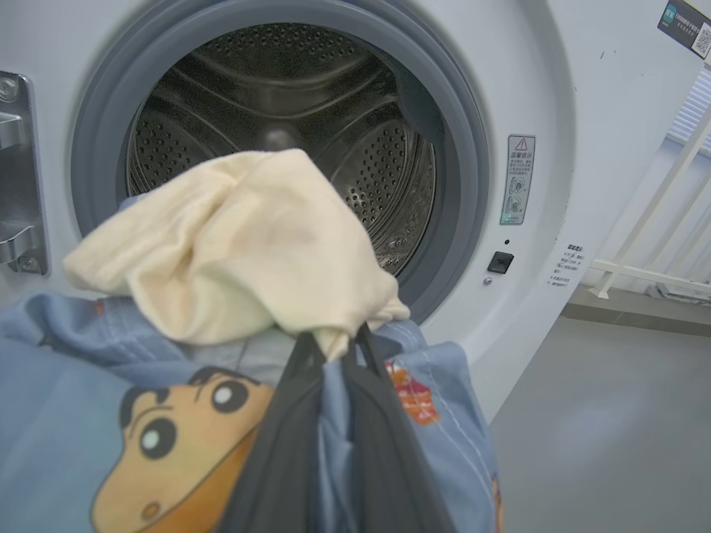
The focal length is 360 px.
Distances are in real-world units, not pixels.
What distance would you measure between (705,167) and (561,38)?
1453 millimetres

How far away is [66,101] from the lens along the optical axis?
0.705ft

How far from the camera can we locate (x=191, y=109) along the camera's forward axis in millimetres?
512

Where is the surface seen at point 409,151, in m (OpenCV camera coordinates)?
(0.094, -0.199, 0.625)

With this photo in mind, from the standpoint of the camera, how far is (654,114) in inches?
11.89

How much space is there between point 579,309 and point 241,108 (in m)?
1.388

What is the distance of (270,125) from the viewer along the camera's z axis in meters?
0.545

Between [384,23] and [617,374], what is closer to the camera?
[384,23]

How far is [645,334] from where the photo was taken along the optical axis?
1.473 meters

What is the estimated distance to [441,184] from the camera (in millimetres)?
372

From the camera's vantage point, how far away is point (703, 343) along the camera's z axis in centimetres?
155.6

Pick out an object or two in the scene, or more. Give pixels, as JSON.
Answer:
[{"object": "plain cream-coloured cloth", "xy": [228, 244]}]

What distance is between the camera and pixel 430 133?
0.336 meters

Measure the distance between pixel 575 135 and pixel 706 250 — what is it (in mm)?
1670

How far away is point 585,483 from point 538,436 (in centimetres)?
12.2

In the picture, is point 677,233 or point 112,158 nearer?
point 112,158

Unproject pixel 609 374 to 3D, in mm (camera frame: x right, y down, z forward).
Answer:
(801, 342, 1148)
